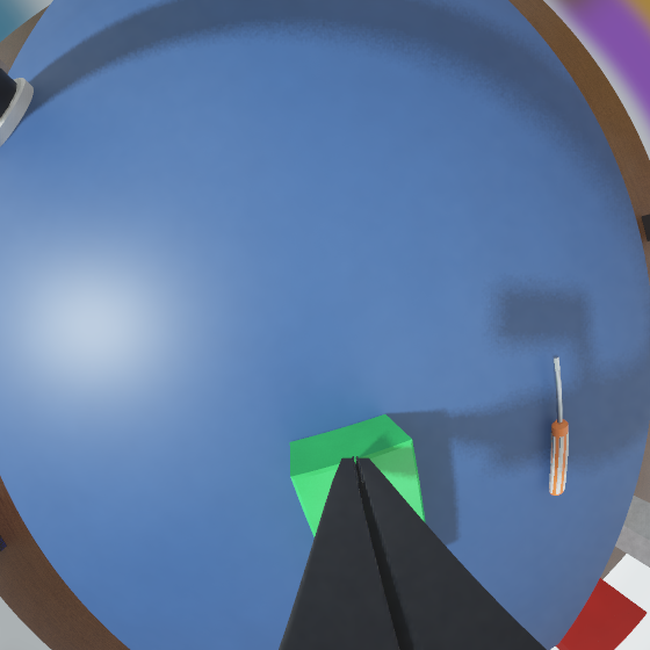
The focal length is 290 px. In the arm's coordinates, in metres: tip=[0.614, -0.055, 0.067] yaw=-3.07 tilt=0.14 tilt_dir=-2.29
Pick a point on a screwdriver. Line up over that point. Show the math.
Screwdriver: at (558, 441)
Where the gripper would land: (335, 425)
Error right in the picture ~ 0.171 m
Error up in the picture ~ -0.028 m
Picture right, in the arm's axes = (cos(yaw), sin(yaw)) = (cos(-3.07), sin(-3.07)) = (-0.997, -0.072)
Picture up, in the arm's axes = (-sin(yaw), cos(yaw)) = (0.072, -0.997)
Move = error right * picture right + error up * picture up = 0.171 * (-0.997, -0.072) + (-0.028) * (0.072, -0.997) = (-0.173, 0.016) m
Target = tip + move = (0.614, -0.055) + (-0.173, 0.016) = (0.441, -0.039) m
Length of the move = sqrt((-0.173)**2 + 0.016**2) = 0.174 m
Lined up to begin with (within 0.02 m)? 0.174 >= 0.02, so no
